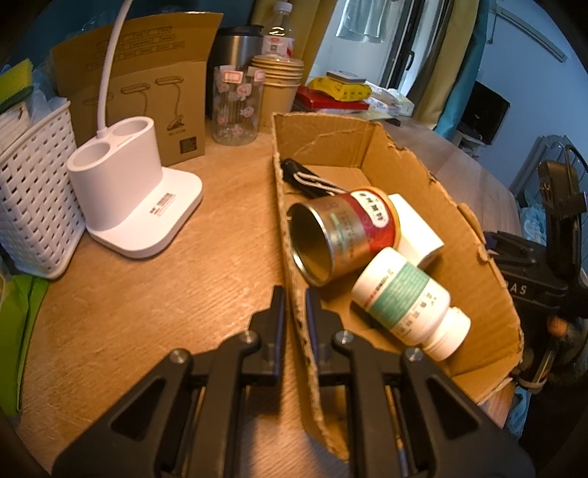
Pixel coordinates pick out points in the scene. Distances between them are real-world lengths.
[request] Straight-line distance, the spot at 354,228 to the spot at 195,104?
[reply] 20.9 centimeters
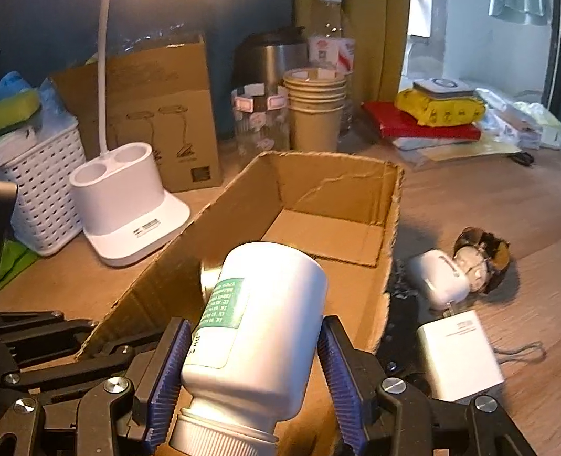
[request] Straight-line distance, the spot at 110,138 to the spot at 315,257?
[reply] 24.9 centimeters
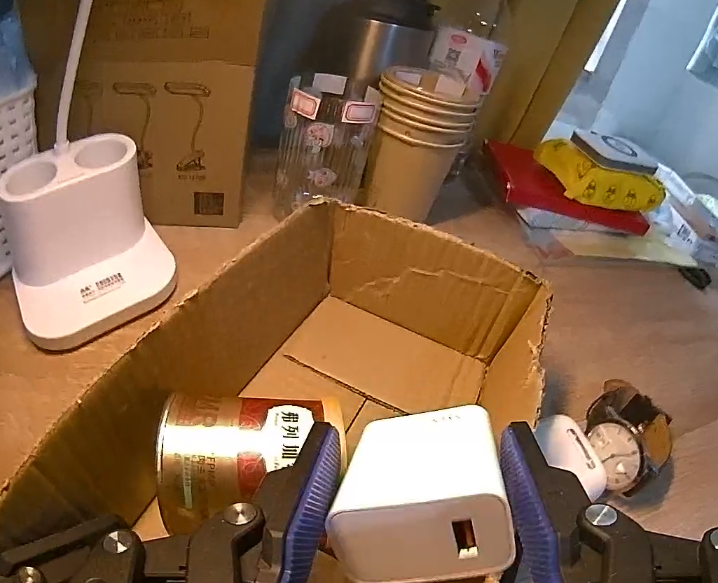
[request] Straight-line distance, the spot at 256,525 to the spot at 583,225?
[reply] 40.9 centimeters
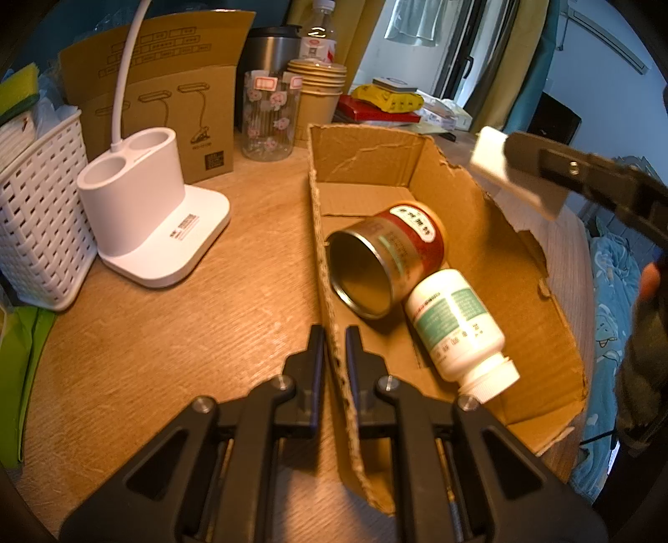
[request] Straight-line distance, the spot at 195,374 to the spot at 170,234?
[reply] 10.3 centimeters
